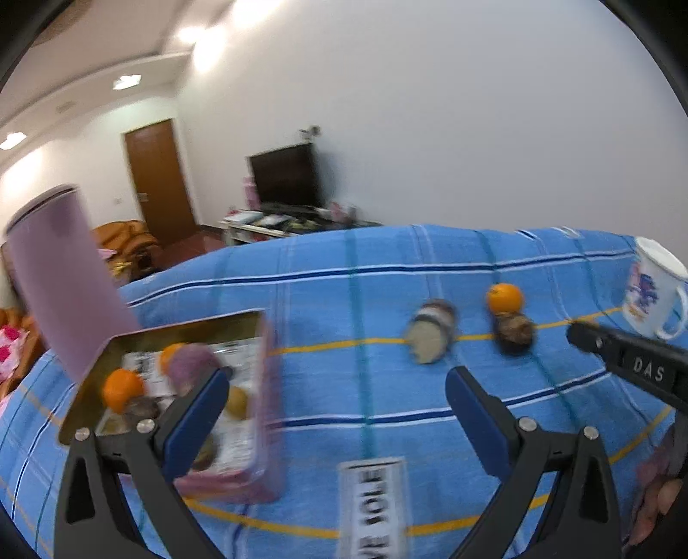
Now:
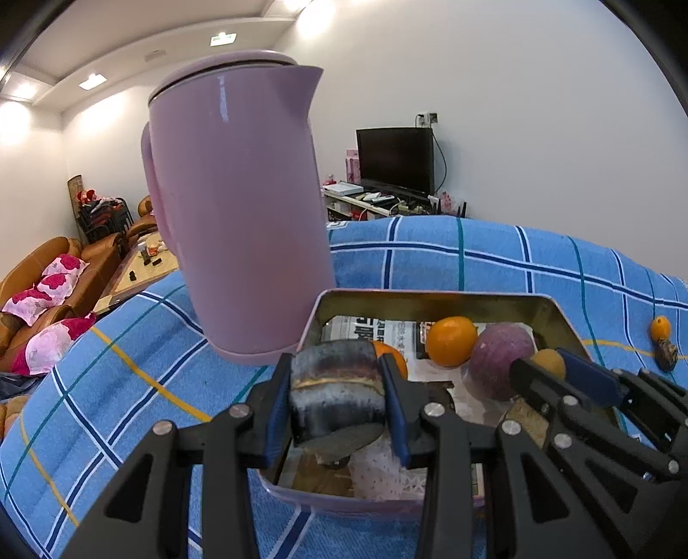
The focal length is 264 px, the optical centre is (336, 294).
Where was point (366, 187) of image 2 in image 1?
[265, 211]
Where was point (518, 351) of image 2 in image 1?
[182, 369]
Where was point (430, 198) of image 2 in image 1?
[320, 211]
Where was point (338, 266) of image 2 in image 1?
[149, 311]
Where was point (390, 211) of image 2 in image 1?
[284, 231]
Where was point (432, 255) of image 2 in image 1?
[198, 290]
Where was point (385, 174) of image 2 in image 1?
[279, 195]
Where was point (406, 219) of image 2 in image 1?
[191, 261]
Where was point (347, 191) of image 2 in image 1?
[246, 219]
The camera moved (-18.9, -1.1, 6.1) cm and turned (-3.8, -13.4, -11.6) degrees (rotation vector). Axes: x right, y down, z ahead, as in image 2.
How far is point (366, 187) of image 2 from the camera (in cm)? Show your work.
Same point in image 1: (265, 211)
Lens distortion: too large to triangulate
Depth by eye: about 202.2 cm
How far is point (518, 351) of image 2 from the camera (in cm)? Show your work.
Same point in image 1: (182, 369)
Lens distortion: too large to triangulate
Depth by eye: about 12.9 cm
